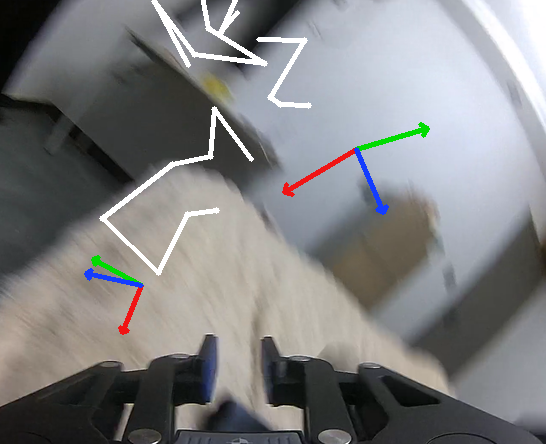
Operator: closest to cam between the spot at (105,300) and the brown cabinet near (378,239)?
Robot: the spot at (105,300)
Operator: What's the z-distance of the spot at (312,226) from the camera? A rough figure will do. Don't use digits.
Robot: one hundred ninety-two centimetres
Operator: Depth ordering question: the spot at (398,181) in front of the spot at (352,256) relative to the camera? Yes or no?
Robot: no
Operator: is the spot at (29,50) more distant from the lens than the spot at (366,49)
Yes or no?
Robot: no
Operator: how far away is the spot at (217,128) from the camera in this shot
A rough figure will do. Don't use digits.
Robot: one hundred seventy-five centimetres
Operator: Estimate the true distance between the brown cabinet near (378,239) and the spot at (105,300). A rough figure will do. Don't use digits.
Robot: one hundred forty-eight centimetres
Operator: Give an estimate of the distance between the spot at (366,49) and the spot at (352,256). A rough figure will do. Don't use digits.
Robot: one hundred twenty-nine centimetres
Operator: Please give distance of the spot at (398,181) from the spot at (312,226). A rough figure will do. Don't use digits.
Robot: sixty-two centimetres
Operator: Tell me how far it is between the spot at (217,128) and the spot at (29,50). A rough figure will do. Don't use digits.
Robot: one hundred thirteen centimetres
